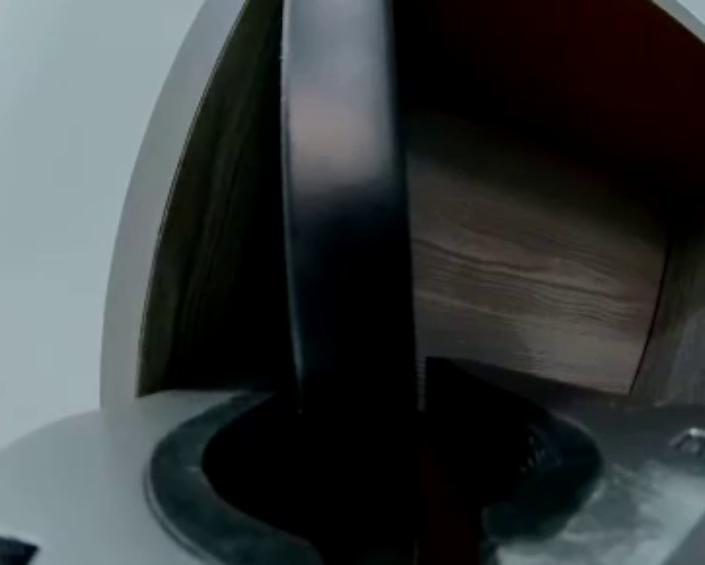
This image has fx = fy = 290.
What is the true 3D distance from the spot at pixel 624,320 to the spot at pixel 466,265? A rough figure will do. About 15 centimeters
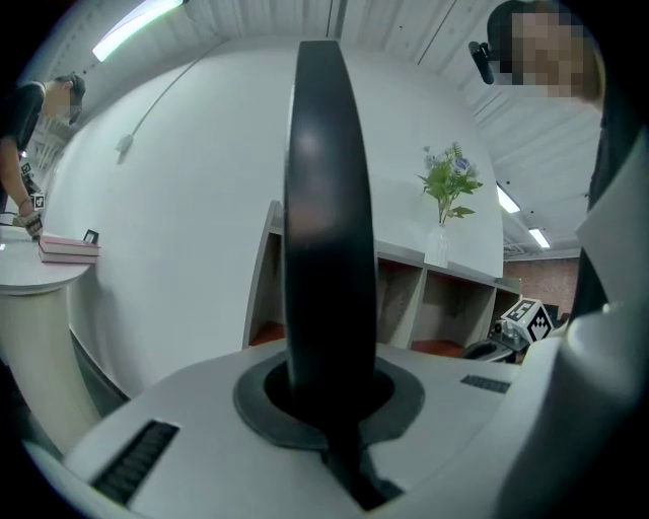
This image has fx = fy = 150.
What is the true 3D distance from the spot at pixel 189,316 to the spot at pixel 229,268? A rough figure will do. About 21 centimeters
